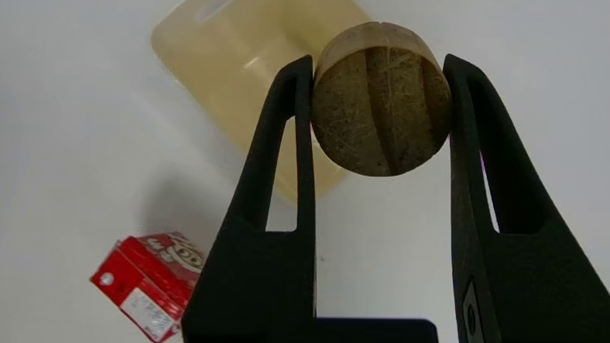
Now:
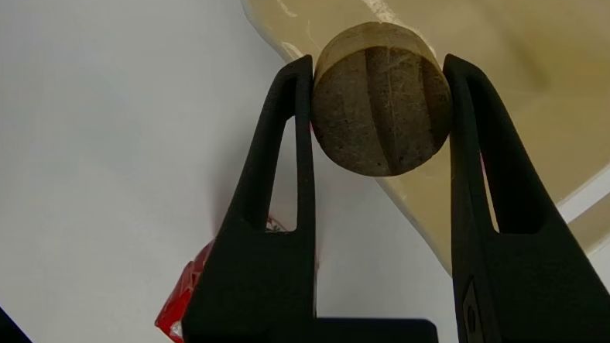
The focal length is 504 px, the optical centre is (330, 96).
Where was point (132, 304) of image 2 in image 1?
[82, 317]
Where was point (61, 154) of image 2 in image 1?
[33, 198]
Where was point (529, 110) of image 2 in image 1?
hidden
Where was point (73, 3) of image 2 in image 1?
[50, 88]
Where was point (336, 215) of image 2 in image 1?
hidden
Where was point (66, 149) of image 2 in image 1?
[37, 194]
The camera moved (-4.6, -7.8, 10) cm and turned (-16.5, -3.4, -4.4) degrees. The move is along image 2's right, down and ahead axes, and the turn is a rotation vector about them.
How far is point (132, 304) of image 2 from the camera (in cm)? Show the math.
Same point in image 1: (82, 317)
Lens distortion: small
Corrected for the turn = (82, 317) rotated by (16.5, 3.4, 4.4) degrees = (125, 140)
Parallax in y = 140 − 304 = -164 px
Pixels from centre = 140 − 96 = 44 px
Depth = (focal length × move down − pixels from centre × move ahead) / parallax = (504 × (-7.8) − 44 × 10) / (-164) = (-3931.2 − 440) / (-164) = -4371.2 / (-164) = 26.7 cm
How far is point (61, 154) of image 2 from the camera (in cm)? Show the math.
Same point in image 1: (33, 198)
Lens distortion: small
Corrected for the turn = (33, 198) rotated by (16.5, 3.4, 4.4) degrees = (74, 30)
Parallax in y = 30 − 154 = -124 px
Pixels from centre = 30 − 96 = -66 px
Depth = (focal length × move down − pixels from centre × move ahead) / parallax = (504 × (-7.8) − (-66) × 10) / (-124) = (-3931.2 − (-660)) / (-124) = -3271.2 / (-124) = 26.4 cm
